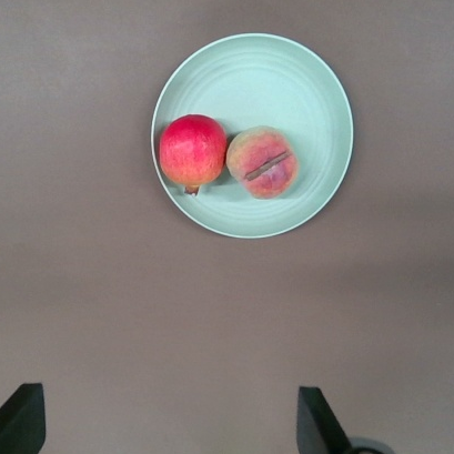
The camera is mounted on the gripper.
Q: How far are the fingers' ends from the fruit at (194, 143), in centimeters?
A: 32.7 centimeters
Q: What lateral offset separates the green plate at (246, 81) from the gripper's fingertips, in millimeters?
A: 63 millimeters to the right
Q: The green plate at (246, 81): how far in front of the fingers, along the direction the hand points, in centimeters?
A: 34.6 centimeters
